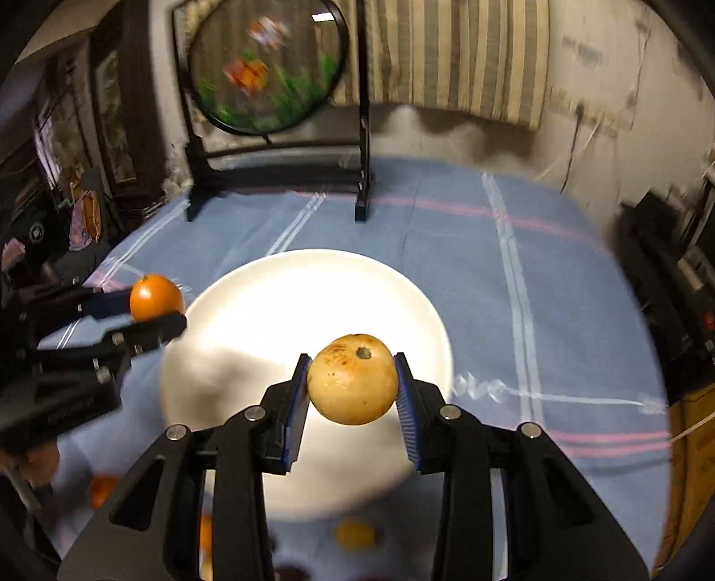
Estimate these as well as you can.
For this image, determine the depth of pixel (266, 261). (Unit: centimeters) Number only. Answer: 29.1
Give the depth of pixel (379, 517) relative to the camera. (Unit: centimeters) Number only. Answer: 14.3
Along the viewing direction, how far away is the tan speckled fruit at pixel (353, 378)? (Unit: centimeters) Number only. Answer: 9.2
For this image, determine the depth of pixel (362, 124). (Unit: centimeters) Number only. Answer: 35.8
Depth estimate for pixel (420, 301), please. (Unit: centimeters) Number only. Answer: 24.1
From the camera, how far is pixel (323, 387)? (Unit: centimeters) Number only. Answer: 9.4
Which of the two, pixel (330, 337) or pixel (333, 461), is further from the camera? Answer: pixel (330, 337)
